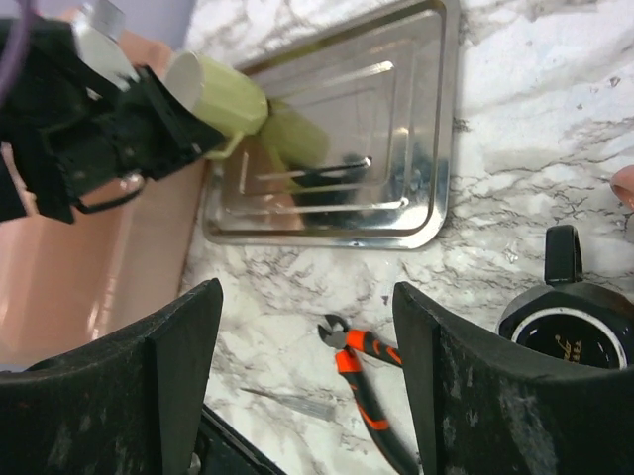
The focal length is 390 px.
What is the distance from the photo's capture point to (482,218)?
0.321 meters

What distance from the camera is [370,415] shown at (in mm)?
337

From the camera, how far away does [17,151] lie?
0.274 meters

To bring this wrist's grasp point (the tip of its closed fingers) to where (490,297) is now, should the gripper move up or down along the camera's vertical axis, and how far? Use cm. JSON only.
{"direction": "down", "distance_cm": 2.6}

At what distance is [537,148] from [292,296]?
0.277 metres

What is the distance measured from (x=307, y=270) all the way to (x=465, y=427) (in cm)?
35.5

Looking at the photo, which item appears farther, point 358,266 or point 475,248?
point 358,266

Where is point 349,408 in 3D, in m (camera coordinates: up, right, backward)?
(-0.161, 0.028, -0.370)

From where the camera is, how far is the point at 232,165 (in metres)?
0.539

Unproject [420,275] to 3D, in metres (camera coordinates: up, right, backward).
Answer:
(-0.032, 0.090, -0.347)

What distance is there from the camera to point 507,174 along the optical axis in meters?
0.315

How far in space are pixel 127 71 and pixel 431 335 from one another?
1.128 feet

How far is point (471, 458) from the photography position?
74 millimetres

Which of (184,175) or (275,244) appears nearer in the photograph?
(275,244)

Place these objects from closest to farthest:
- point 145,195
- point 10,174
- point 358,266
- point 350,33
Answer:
1. point 10,174
2. point 358,266
3. point 350,33
4. point 145,195

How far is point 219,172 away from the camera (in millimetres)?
557

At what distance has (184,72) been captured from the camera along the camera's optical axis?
0.443m

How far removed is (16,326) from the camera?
16.31 inches

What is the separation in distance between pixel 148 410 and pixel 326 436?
335 millimetres

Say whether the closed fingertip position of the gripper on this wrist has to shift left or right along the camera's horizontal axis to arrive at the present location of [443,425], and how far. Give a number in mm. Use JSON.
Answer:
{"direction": "right", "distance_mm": 34}

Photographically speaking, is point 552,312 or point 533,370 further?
point 552,312

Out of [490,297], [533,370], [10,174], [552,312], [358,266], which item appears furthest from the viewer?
[358,266]

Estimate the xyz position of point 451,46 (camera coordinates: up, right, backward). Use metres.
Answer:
(0.180, 0.121, -0.356)

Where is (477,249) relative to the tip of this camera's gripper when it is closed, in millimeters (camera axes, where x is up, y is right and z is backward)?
(12, 136, -171)

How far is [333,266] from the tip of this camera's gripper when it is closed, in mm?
259

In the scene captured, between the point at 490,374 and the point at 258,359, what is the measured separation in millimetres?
420

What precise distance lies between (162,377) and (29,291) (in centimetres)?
42.5
